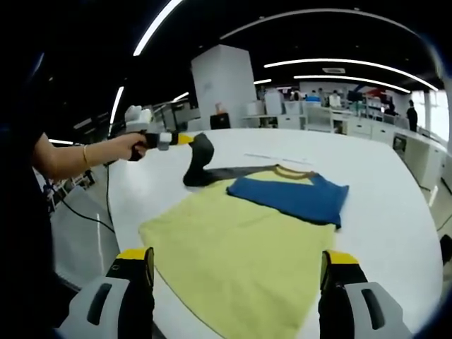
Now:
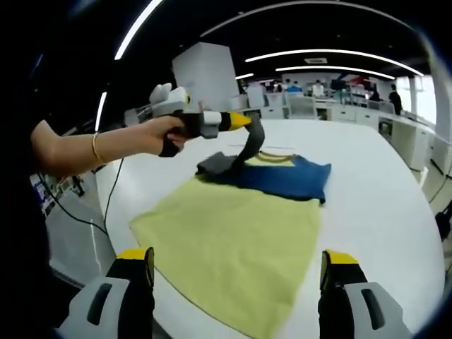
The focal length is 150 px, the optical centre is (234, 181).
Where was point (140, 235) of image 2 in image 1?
[149, 241]
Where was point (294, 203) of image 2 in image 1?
[310, 226]
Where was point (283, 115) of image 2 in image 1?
[300, 124]
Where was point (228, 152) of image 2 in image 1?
[244, 162]
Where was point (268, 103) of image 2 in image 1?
[285, 111]
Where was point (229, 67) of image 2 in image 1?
[248, 71]
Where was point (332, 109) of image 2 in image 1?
[348, 121]
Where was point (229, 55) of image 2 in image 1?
[248, 59]
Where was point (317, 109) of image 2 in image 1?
[333, 121]
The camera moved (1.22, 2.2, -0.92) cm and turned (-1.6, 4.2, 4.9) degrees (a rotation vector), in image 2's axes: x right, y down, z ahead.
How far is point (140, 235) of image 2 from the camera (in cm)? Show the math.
Same point in image 1: (149, 241)
Lens distortion: too large to triangulate
Estimated depth ≈ 26.0 cm
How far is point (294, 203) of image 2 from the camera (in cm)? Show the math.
Same point in image 1: (310, 226)
Lens distortion: too large to triangulate
Estimated depth ≈ 25.7 cm
